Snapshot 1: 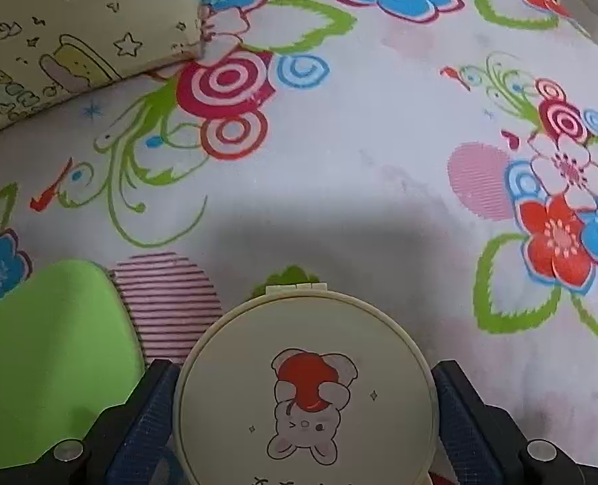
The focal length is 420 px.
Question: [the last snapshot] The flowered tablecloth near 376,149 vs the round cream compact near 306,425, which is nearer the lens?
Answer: the round cream compact

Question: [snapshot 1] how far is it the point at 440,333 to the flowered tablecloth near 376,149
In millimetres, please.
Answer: 78 mm

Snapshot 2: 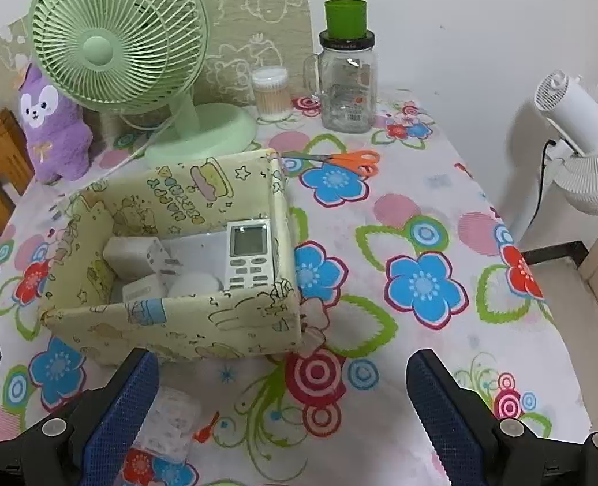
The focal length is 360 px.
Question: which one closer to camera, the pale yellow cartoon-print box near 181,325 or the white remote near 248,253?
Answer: the pale yellow cartoon-print box

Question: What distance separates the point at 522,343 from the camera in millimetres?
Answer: 267 mm

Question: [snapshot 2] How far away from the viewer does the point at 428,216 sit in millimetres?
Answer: 374 mm

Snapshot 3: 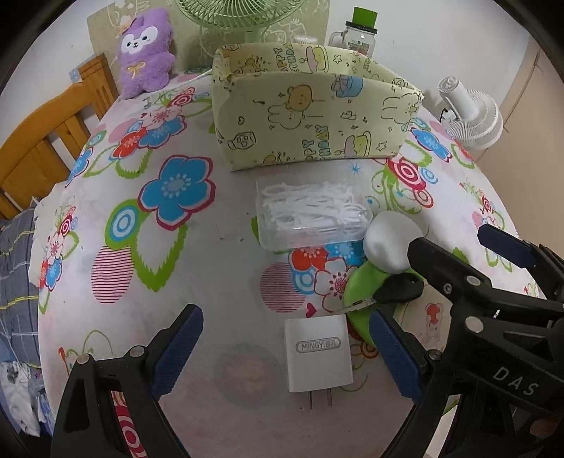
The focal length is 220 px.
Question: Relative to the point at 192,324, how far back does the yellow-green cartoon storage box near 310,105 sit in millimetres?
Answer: 45 mm

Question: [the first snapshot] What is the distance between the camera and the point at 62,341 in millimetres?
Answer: 128 mm

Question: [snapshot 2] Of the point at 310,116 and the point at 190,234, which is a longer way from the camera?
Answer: the point at 310,116

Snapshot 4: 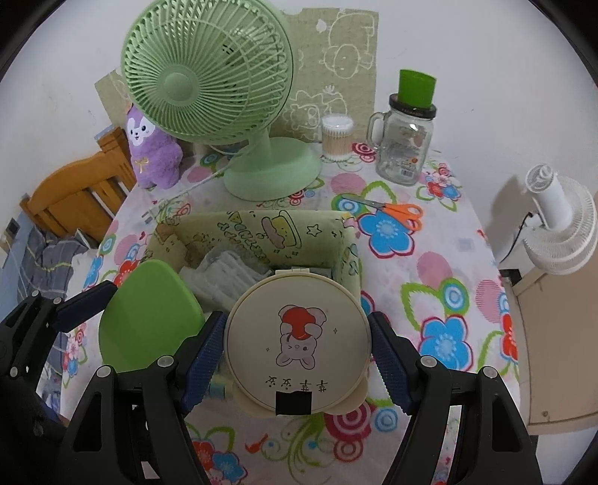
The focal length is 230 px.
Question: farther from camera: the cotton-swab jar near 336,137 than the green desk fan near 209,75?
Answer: yes

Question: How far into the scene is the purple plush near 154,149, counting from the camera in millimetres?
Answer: 343 mm

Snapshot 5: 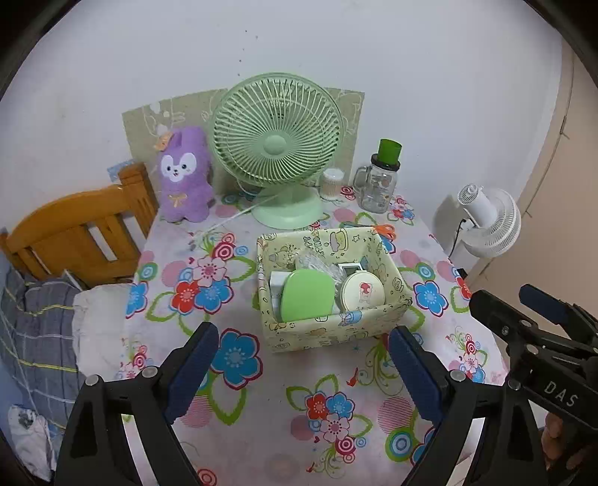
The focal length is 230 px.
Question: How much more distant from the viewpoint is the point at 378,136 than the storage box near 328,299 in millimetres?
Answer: 231 mm

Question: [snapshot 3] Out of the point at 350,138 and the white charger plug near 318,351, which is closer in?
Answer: the white charger plug near 318,351

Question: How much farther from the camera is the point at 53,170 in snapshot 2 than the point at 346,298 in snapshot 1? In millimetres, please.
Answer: 369 mm

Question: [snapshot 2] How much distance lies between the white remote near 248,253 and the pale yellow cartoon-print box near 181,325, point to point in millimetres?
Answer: 114 mm

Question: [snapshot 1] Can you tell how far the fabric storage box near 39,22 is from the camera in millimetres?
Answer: 146 mm

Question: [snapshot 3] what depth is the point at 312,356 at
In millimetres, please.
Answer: 114 mm

